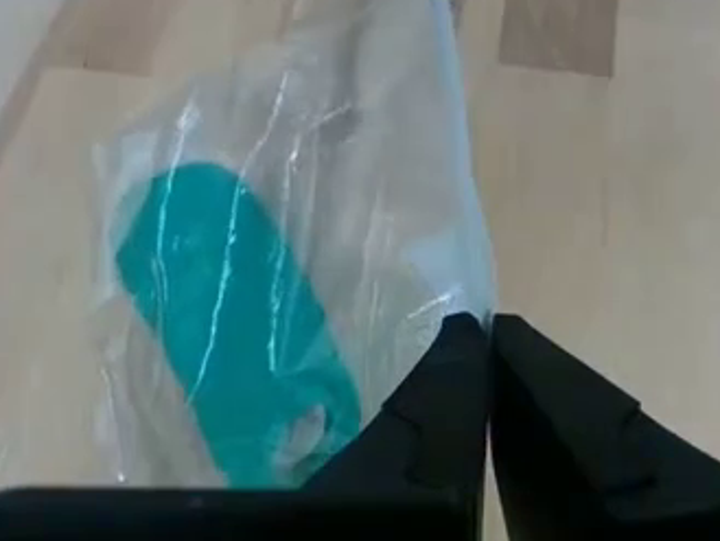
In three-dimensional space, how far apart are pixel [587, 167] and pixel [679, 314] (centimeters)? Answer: 6.0 centimeters
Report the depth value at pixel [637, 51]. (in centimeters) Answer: 26.2 centimeters
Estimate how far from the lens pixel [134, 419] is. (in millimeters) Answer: 230 millimeters
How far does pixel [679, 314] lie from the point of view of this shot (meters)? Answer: 0.225 meters
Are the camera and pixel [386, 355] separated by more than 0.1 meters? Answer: Yes
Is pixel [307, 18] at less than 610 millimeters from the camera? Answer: Yes
